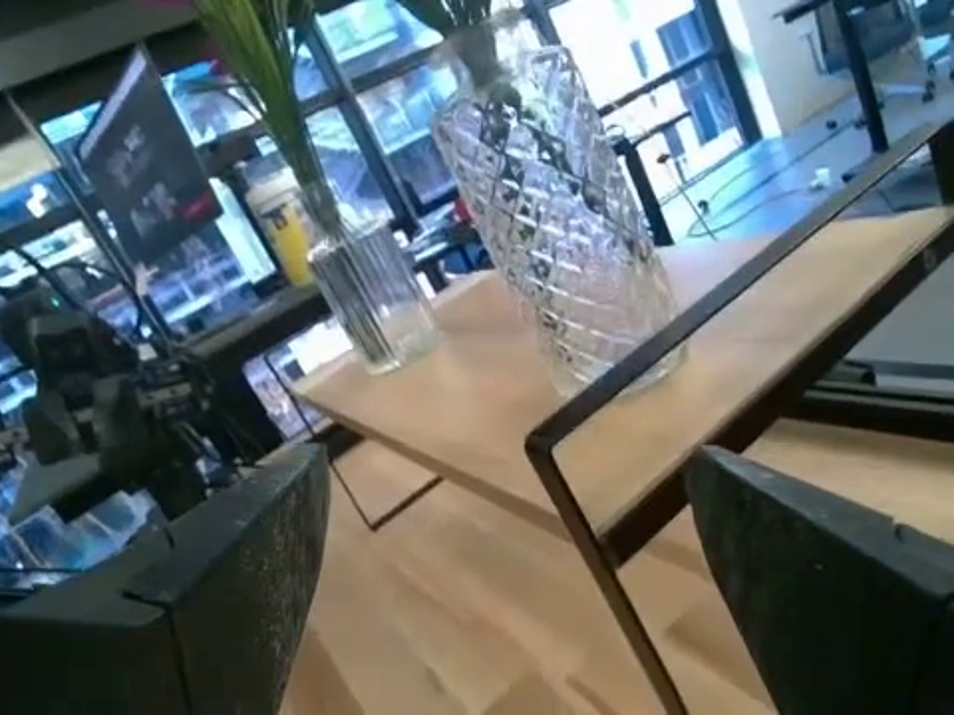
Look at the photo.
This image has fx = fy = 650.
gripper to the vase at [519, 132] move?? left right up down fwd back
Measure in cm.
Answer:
1.1 cm to the right, 5.1 cm up, 13.8 cm forward
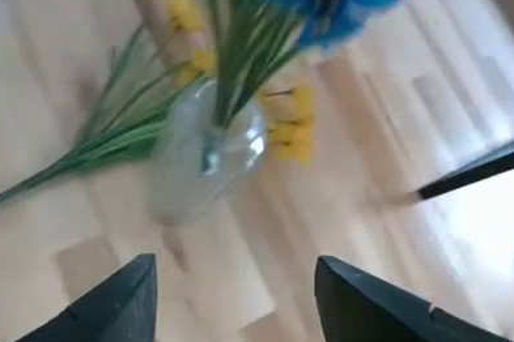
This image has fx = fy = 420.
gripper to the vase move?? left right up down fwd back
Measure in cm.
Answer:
0.7 cm to the left, 0.0 cm up, 11.1 cm forward
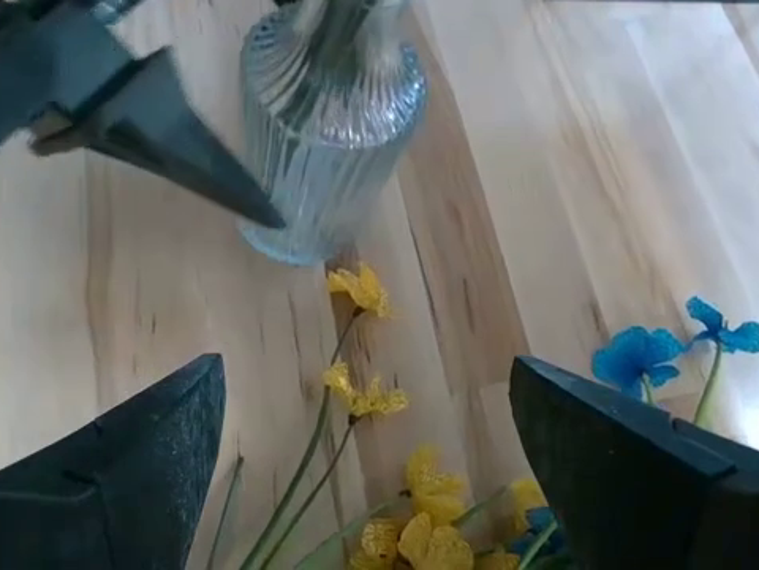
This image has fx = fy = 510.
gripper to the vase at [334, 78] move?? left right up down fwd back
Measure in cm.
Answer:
0.8 cm to the left, 6.0 cm up, 5.9 cm forward
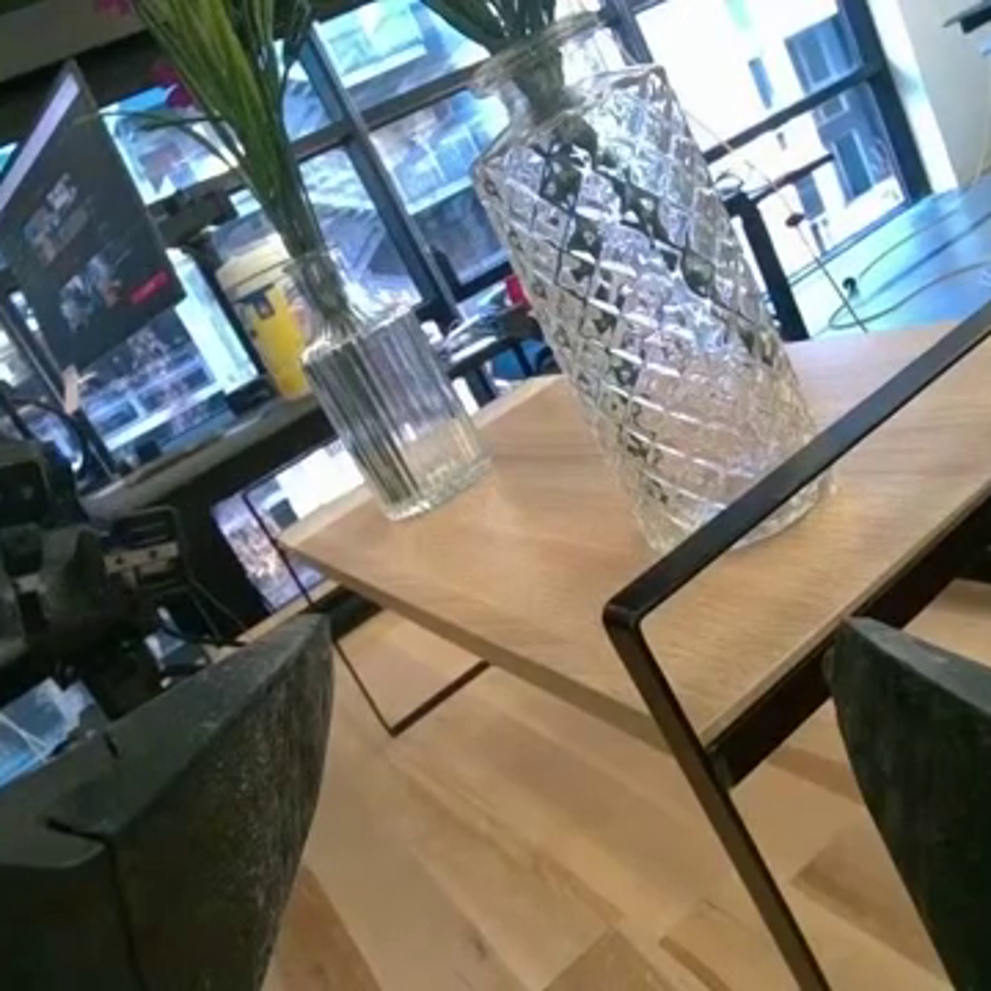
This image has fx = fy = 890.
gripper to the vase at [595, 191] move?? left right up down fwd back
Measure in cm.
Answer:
1.1 cm to the right, 4.9 cm up, 13.9 cm forward
